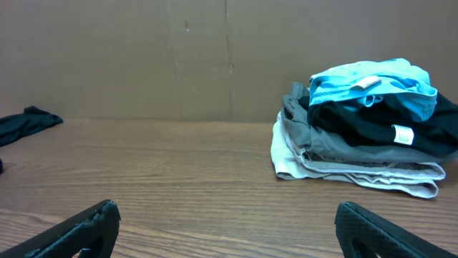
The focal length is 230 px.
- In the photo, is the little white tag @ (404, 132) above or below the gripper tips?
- Above
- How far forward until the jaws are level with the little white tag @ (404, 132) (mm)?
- 259 mm
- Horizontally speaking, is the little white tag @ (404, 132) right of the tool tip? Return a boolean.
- True
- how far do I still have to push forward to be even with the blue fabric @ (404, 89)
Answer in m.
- 0.276 m
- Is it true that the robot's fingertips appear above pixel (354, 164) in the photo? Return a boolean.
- False
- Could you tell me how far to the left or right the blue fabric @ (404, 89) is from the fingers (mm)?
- 271 mm right
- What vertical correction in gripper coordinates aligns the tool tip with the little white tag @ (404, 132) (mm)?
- 86 mm down
